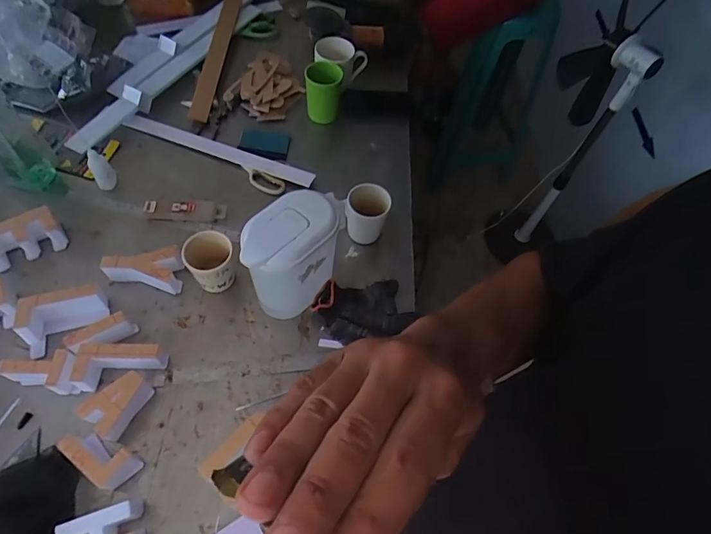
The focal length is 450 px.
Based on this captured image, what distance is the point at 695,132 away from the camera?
4.460 feet

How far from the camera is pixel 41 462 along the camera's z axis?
576 millimetres

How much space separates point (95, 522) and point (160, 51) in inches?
39.40

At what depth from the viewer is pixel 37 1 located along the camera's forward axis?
3.443 ft

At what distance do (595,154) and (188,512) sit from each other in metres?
1.386

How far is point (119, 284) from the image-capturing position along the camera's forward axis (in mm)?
752

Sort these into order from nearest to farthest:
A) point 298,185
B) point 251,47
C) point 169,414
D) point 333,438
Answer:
point 333,438
point 169,414
point 298,185
point 251,47

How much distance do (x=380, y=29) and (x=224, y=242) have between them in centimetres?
72.7

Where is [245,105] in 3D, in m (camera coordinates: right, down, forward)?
(-0.250, -0.369, 1.022)

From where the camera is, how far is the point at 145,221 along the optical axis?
0.830m

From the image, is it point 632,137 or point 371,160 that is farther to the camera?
point 632,137

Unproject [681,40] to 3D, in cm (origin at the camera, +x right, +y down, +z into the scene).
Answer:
(82.3, -57.0, 113.0)

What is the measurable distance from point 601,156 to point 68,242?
141.8 centimetres

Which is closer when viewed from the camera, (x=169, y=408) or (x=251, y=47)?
(x=169, y=408)

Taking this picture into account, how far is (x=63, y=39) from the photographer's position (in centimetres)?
103.5

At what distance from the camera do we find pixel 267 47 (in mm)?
1184

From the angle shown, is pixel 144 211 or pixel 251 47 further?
pixel 251 47

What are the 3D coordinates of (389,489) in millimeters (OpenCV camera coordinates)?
(12, 78, 157)

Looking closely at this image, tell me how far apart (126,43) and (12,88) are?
0.987 ft

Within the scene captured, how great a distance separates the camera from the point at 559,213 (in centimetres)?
156.9

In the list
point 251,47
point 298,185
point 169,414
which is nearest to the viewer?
point 169,414

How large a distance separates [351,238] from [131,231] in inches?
15.77

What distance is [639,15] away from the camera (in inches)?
40.57
